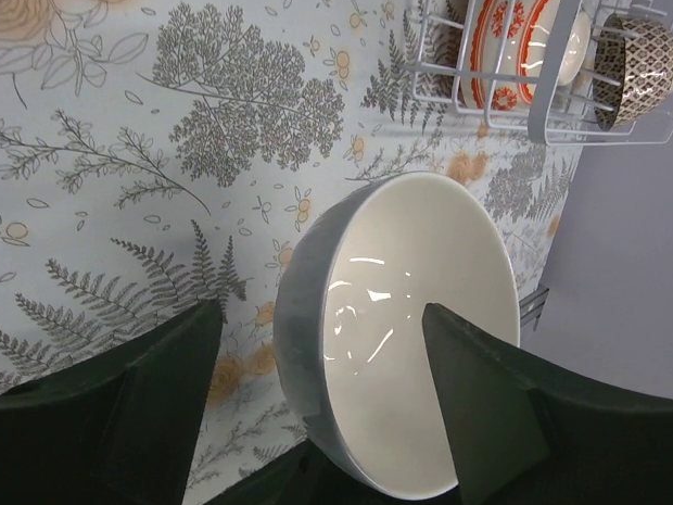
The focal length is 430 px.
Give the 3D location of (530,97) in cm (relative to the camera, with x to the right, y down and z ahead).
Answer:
(15.3, -12.2, 33.8)

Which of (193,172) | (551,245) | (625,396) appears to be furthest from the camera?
(551,245)

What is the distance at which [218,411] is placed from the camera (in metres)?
0.300

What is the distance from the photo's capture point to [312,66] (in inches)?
10.02

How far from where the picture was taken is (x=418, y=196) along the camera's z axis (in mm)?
174

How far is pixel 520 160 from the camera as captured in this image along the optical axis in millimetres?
516

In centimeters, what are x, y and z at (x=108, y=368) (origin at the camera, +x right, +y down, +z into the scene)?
(-4.6, 2.3, 8.3)

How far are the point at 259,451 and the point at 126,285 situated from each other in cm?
20.4

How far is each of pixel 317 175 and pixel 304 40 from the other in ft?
0.271

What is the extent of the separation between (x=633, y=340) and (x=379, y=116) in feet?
2.161

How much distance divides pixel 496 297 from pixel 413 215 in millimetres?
55

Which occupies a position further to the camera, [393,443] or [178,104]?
[178,104]

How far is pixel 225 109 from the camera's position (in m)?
0.224

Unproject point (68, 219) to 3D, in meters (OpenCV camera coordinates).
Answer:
(-0.122, -0.015, 0.189)

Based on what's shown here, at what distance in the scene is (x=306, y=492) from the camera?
0.229 m

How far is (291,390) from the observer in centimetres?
13.7

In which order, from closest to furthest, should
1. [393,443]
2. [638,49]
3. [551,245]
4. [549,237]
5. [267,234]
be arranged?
[393,443] → [267,234] → [638,49] → [549,237] → [551,245]

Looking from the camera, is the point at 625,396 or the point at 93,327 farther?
the point at 93,327

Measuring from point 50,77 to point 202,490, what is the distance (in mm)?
294

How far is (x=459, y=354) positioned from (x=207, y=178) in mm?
173

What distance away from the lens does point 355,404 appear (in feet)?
0.624

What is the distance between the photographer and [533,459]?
0.233 ft

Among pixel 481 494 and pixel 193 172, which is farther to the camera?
pixel 193 172
